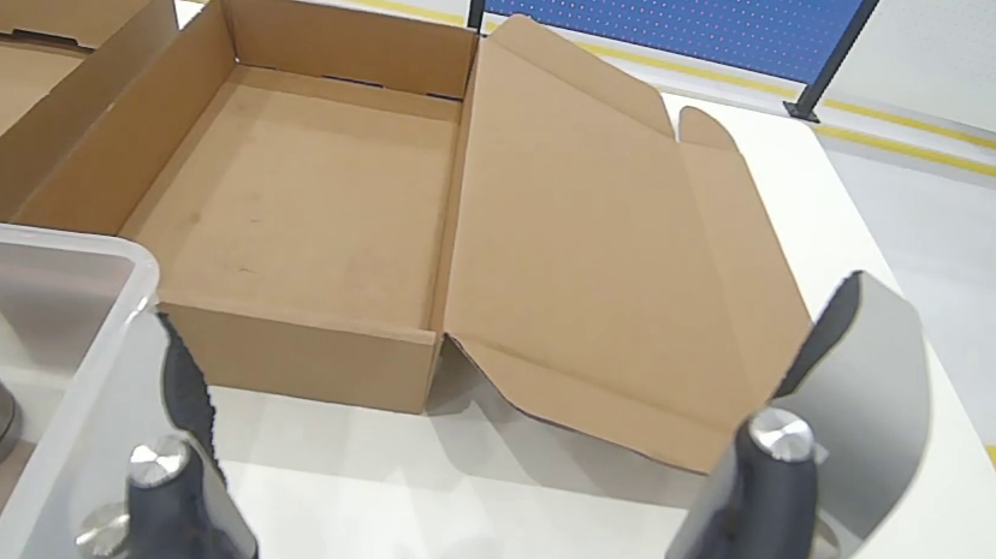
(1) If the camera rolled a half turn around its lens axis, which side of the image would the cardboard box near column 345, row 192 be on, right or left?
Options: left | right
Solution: right
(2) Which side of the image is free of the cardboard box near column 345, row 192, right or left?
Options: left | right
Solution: right
